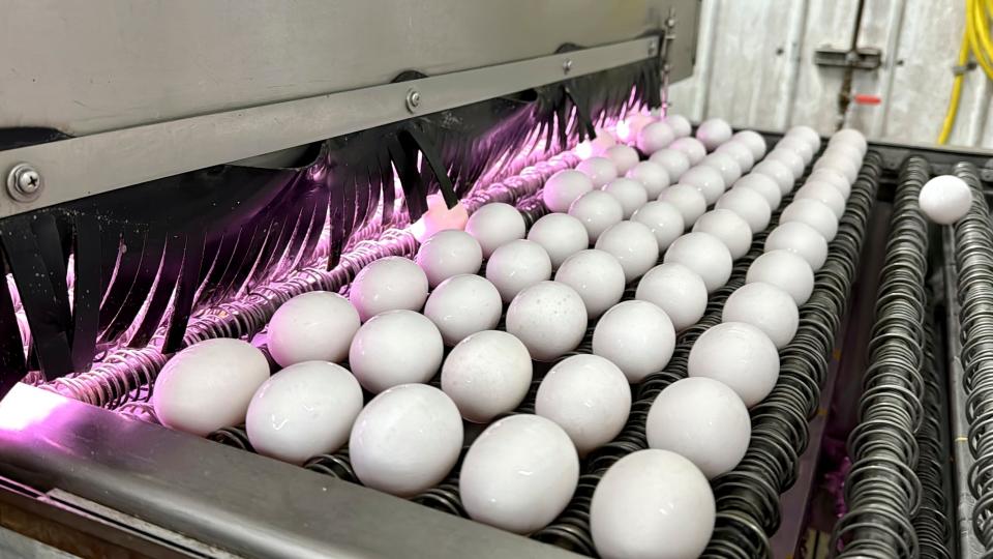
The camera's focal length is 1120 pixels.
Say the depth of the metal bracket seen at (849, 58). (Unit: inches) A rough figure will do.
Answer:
91 in
